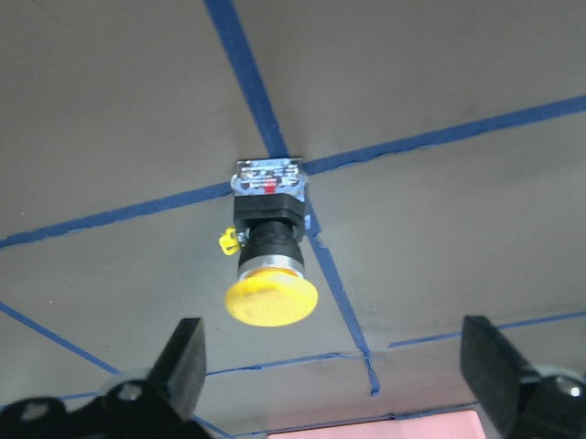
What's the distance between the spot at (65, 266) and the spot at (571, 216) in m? Approximately 0.319 meters
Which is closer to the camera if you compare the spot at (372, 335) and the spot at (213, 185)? The spot at (213, 185)
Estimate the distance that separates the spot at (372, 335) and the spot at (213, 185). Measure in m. Approximately 0.224 meters
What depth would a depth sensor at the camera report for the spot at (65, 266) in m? Approximately 0.275 meters
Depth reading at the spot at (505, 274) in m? Approximately 0.310 meters
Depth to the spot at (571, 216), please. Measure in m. Approximately 0.261 meters
